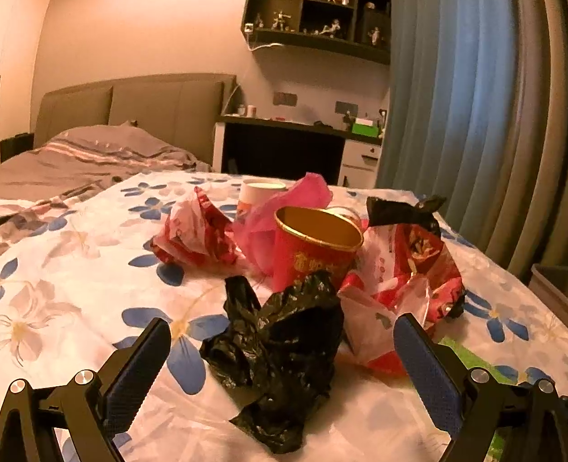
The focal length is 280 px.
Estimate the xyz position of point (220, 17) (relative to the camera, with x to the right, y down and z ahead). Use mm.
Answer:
(-467, -1598, 1559)

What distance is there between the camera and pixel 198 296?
23.6 centimetres

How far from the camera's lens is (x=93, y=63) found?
158.7 cm

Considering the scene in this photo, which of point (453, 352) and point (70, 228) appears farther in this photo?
point (70, 228)

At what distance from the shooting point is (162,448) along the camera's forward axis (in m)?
0.103

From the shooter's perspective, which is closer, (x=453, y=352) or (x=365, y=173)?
(x=453, y=352)

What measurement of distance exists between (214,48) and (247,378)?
2.145 meters

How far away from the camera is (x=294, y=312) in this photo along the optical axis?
5.69 inches

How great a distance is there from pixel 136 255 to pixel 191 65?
6.453 feet

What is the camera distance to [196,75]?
168.2 centimetres

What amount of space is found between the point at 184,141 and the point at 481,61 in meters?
1.634

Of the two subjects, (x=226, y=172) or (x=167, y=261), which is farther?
(x=226, y=172)

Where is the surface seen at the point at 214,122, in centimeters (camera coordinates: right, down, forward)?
(-44.1, -69.4, 162.7)

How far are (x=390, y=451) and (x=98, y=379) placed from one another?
0.511 feet

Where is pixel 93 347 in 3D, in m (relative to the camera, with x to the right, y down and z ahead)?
(-0.139, 0.083, 0.152)

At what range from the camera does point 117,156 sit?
4.445 ft

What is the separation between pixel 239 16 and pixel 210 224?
2.066 metres

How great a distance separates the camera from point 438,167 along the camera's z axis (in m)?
0.858

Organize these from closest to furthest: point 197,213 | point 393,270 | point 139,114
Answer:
point 393,270 < point 197,213 < point 139,114

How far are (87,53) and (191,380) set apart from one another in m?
2.694

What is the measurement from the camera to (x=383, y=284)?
0.683 ft

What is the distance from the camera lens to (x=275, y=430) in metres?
0.119

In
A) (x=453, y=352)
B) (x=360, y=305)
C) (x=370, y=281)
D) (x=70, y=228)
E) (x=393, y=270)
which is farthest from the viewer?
(x=70, y=228)
